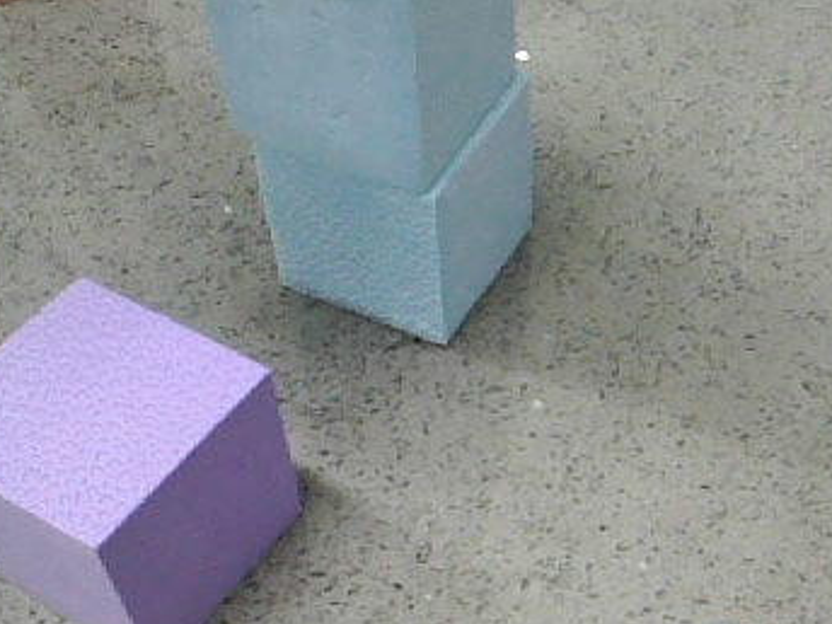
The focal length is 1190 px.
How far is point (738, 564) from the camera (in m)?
0.32
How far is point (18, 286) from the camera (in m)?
0.38
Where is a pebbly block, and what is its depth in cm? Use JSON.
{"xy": [366, 56], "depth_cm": 29.0}
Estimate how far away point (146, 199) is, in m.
0.41
